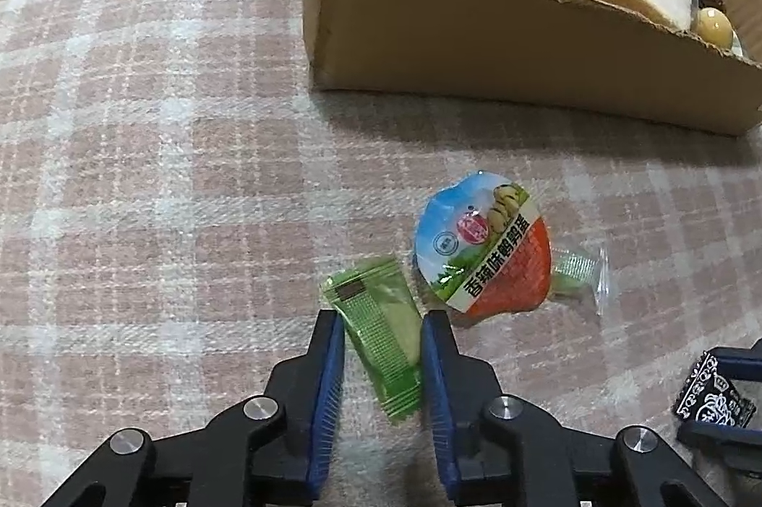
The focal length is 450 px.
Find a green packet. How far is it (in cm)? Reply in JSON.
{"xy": [373, 297], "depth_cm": 13.0}
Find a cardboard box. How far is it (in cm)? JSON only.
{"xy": [389, 20], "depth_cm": 11.7}
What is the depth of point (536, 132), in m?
0.167
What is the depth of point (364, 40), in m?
0.126
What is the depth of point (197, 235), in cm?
12.8
